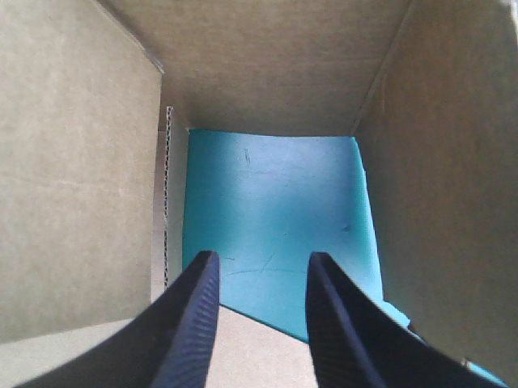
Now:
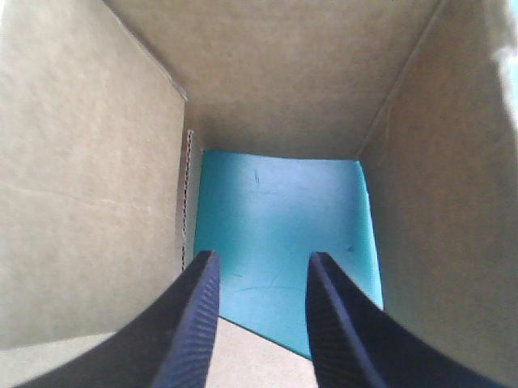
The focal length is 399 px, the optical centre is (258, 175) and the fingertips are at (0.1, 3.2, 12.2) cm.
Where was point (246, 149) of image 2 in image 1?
[234, 127]
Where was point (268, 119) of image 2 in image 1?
[254, 92]
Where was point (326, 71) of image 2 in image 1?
[313, 35]
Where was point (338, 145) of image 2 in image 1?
[332, 120]
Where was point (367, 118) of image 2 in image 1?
[360, 89]
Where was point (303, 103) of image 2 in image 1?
[291, 73]
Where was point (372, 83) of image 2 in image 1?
[365, 48]
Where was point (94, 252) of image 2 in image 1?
[50, 240]
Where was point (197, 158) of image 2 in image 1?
[181, 137]
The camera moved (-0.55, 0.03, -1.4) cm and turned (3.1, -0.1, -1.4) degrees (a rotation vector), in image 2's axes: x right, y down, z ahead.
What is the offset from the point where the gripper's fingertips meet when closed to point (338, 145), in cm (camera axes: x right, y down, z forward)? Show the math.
Same point in image 1: (332, 120)
Lens distortion: small
With the camera's turn undone = (332, 120) rotated by (-3.1, 0.1, 1.4) degrees = (333, 144)
Shift in x = 333 - 338 = -5 px, too small to triangulate
Depth by eye ≈ 24.3 cm
Right of the camera = (x - centre x) × depth / focal length = (338 - 258) × 24.3 / 399 = 4.9 cm
Down from the camera = (y - centre y) × depth / focal length = (145 - 175) × 24.3 / 399 = -1.8 cm
From the fingertips = (right, down, depth) - fingertips = (4.9, -1.8, 24.3) - (0.1, 3.2, 12.2) = (4.8, -5.0, 12.1) cm
Between the fingers? no
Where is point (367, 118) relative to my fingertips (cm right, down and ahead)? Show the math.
Same point in image 1: (360, 89)
Lens distortion: small
With the camera's turn undone = (360, 89) rotated by (-3.1, 0.1, 1.4) degrees = (362, 114)
Shift in x = 362 - 367 = -5 px, too small to triangulate
Depth by eye ≈ 20.6 cm
Right of the camera = (x - centre x) × depth / focal length = (367 - 258) × 20.6 / 399 = 5.6 cm
Down from the camera = (y - centre y) × depth / focal length = (118 - 175) × 20.6 / 399 = -2.9 cm
From the fingertips = (right, down, depth) - fingertips = (5.6, -2.9, 20.6) - (0.1, 3.2, 12.2) = (5.5, -6.1, 8.4) cm
Between the fingers? no
